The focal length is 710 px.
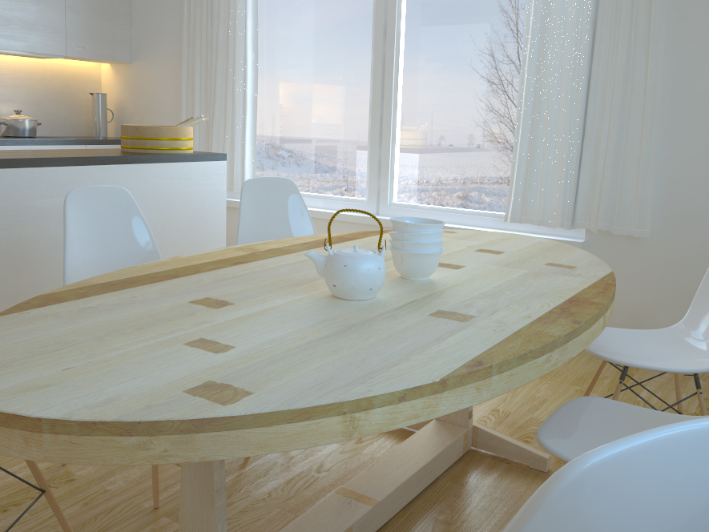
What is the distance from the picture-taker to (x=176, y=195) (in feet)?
11.8

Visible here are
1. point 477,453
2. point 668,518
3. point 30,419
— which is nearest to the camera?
point 668,518

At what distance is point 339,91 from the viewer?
4715 millimetres

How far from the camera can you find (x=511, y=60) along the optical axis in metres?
4.05

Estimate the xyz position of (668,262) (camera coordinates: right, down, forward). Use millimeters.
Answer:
(1620, -20, 3670)

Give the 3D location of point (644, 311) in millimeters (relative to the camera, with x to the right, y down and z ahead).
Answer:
(1533, 238, 3772)

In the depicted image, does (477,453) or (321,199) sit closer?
(477,453)

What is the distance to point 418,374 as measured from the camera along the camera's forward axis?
1199 millimetres

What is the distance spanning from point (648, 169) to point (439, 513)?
225cm

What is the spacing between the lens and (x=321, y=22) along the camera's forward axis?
4.71m

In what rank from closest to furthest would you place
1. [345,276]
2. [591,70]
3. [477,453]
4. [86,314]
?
[86,314], [345,276], [477,453], [591,70]

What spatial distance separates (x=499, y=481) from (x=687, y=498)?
5.93 feet

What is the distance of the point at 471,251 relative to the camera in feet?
7.79

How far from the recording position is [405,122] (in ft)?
14.7

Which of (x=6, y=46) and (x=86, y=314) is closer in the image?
(x=86, y=314)

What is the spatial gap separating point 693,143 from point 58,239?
3.04m

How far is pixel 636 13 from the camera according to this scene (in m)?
3.51

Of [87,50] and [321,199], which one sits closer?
[321,199]

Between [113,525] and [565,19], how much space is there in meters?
3.17

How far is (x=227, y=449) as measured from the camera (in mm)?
1019

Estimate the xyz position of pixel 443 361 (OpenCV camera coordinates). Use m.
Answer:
(0.16, 0.17, 1.27)

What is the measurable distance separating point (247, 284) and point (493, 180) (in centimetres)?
272

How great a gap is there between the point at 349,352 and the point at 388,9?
357 centimetres
